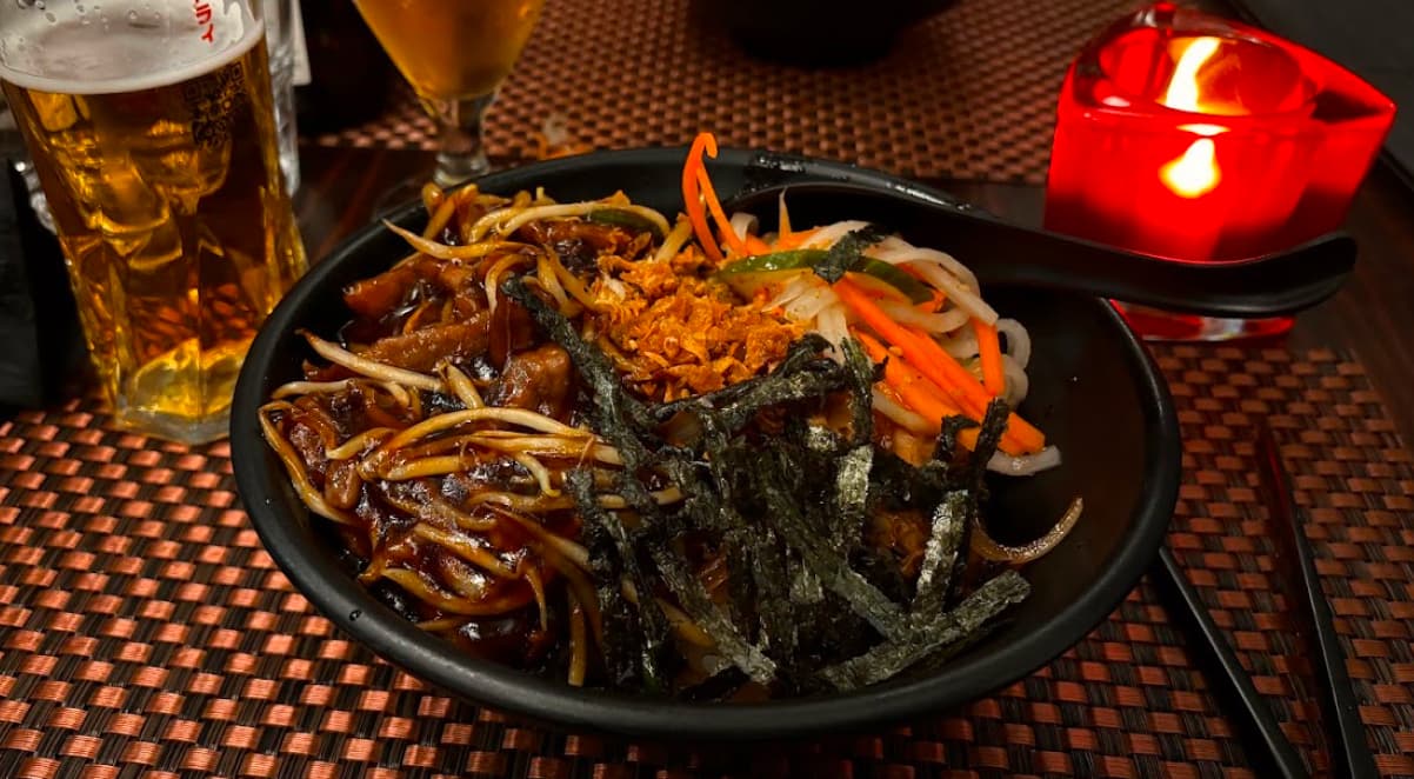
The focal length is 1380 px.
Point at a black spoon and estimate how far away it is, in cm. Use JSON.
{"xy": [1073, 258], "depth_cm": 35.0}
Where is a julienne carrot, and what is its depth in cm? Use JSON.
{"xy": [939, 366], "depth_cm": 34.2}
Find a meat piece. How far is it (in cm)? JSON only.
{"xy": [406, 285], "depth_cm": 35.8}
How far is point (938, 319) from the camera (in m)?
0.350
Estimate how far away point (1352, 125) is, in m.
0.402
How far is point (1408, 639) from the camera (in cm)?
35.1
